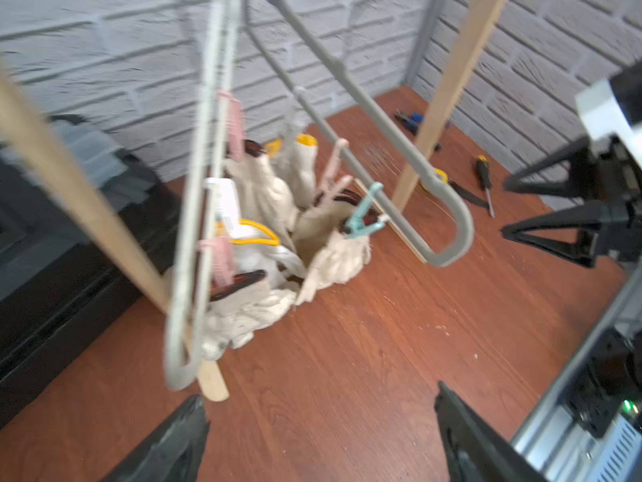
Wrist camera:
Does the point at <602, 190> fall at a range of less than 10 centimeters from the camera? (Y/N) N
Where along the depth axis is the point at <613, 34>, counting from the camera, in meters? In camera coordinates, the point at <613, 34> has a depth of 0.498 meters.
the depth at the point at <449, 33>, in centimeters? From where the picture was taken, the point at <449, 33> is about 72.5 centimeters away.
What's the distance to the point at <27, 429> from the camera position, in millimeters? From the lens, the point at <27, 429> is about 359 millimeters away.
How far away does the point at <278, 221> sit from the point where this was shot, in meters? The point at <278, 221> sits 0.354 meters from the camera.
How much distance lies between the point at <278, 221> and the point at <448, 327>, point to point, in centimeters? The distance from the point at <278, 221> to the point at <448, 327> is 35.2 centimeters.
